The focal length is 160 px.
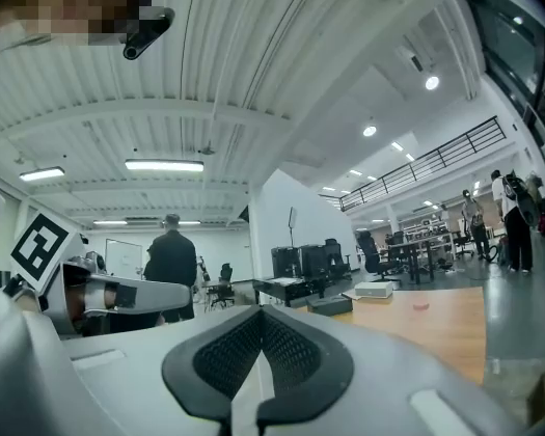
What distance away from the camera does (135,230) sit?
3.983m

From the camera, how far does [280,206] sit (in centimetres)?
377.5

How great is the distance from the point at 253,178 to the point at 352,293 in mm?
2711

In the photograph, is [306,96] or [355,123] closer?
[306,96]

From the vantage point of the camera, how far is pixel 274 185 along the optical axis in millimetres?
3885

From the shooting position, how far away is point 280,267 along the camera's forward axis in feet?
9.967

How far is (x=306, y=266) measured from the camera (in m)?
3.544

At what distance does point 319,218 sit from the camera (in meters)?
4.648

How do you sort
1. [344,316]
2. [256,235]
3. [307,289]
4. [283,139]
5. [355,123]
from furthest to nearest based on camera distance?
[355,123]
[256,235]
[283,139]
[307,289]
[344,316]

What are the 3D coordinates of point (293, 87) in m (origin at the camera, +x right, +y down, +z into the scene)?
(0.259, -1.506, 1.536)

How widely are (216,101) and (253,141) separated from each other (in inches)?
41.38

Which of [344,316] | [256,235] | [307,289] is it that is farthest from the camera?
[256,235]

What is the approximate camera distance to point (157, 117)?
4.956 ft

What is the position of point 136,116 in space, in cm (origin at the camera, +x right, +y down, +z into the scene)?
(-164.8, -129.9, 136.1)

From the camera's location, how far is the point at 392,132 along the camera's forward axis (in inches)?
189.19

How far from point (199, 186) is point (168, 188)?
67.0 centimetres

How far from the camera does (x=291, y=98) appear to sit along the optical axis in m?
1.676

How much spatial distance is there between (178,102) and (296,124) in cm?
143.5

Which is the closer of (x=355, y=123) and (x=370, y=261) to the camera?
(x=370, y=261)

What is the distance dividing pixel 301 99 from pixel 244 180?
6.824 feet

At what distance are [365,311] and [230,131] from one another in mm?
2498

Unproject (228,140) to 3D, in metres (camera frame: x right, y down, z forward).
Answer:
(-0.656, -1.203, 2.243)

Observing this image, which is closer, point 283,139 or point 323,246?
point 283,139
